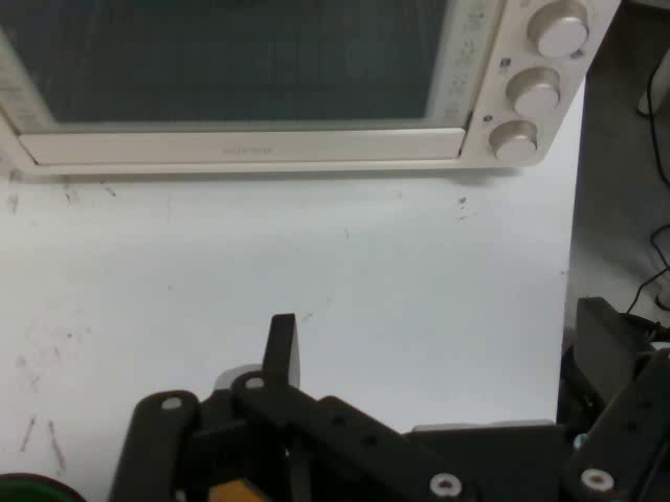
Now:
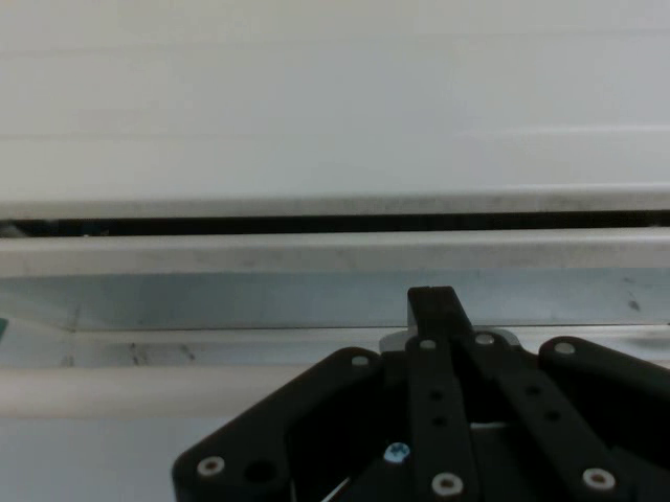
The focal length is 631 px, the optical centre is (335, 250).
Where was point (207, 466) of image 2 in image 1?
on the gripper
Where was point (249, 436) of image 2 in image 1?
on the gripper
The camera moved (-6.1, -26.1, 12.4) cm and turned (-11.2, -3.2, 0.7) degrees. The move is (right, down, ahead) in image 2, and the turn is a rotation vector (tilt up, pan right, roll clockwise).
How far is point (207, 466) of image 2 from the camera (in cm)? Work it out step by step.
Match in image 1: it moves with the camera, so can't triangulate
Depth by eye ≈ 10.7 cm
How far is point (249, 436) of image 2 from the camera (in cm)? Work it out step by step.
Match in image 1: it moves with the camera, so can't triangulate
Depth by eye ≈ 11.4 cm
